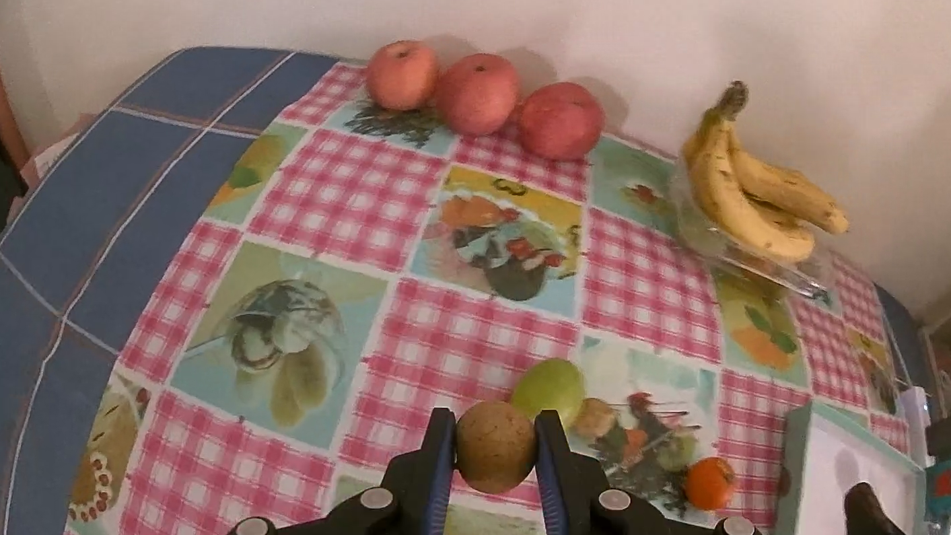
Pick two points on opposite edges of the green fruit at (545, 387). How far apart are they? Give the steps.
True size: about 3.8 cm
Opposite edges: (522, 376), (581, 406)
Size in the image = sqrt((581 - 522)^2 + (406 - 376)^2) = 66 px
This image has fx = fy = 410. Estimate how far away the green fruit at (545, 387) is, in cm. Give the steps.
Distance from the camera = focal length * true size / size in the image = 410 * 3.8 / 66 = 23.6 cm
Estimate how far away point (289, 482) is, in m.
0.195
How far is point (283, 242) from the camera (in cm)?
26.4
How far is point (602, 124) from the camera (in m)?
0.346
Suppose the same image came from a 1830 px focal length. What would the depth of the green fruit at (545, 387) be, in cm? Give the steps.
Distance from the camera = focal length * true size / size in the image = 1830 * 3.8 / 66 = 105.4 cm
